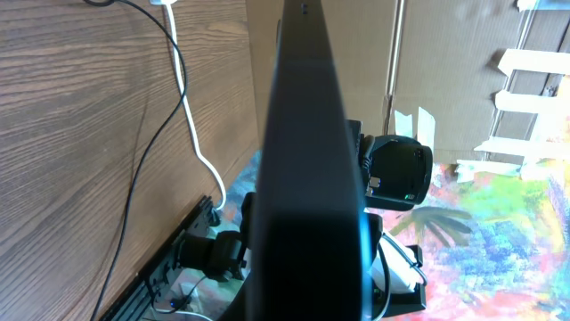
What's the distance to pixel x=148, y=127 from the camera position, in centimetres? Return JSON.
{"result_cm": 49.9}
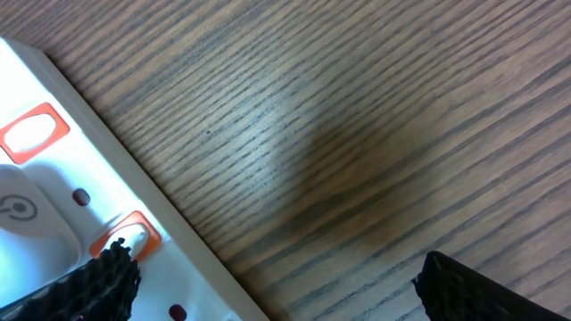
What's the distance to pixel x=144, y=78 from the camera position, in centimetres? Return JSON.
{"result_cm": 12.6}
